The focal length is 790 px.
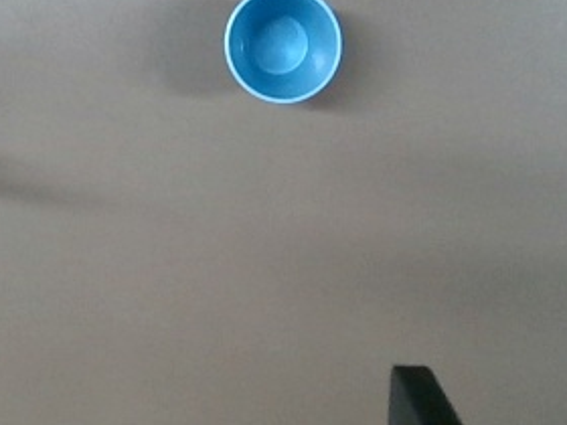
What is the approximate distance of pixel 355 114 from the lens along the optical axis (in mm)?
636

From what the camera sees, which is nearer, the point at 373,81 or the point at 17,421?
the point at 373,81

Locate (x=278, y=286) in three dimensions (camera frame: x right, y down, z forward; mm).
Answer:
(-6, 59, 662)

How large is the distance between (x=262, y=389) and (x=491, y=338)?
7.59 inches

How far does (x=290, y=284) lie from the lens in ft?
2.172

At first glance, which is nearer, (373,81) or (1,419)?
(373,81)

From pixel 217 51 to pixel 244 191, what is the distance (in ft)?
0.379

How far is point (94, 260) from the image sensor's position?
2.133 feet

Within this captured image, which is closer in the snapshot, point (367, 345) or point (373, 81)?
point (373, 81)

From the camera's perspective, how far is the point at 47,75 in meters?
0.617

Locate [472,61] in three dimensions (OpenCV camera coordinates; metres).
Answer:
(0.150, -0.121, 0.632)

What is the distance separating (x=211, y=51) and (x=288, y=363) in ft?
0.872

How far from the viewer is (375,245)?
65.9cm

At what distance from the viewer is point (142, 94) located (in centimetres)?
62.4

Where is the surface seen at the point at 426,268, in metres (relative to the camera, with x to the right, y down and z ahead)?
(0.115, 0.043, 0.664)

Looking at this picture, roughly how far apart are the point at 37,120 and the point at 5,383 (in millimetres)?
227

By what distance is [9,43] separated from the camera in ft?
2.001

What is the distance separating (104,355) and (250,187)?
0.188 metres

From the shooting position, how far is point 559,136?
0.647 metres

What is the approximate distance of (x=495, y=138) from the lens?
0.645 meters

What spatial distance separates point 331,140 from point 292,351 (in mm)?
178
